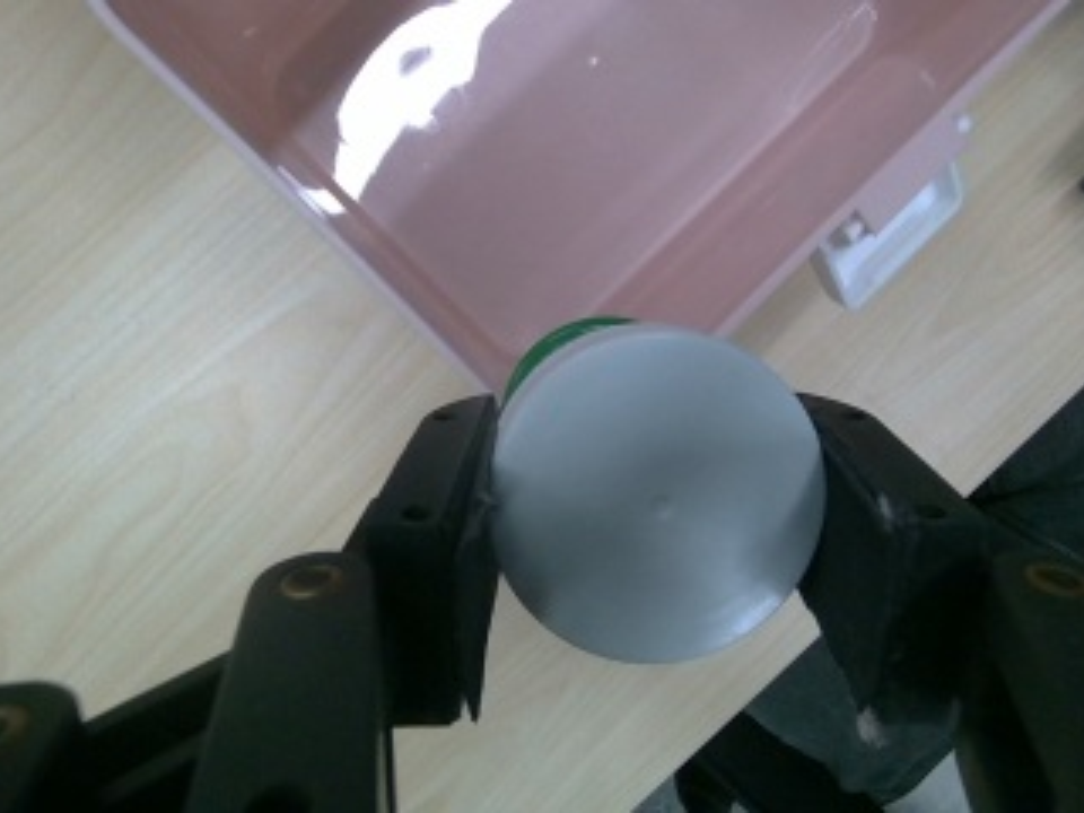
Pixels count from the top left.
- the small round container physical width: 0.040 m
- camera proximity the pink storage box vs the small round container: the small round container
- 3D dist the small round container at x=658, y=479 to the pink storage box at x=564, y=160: 0.219 m
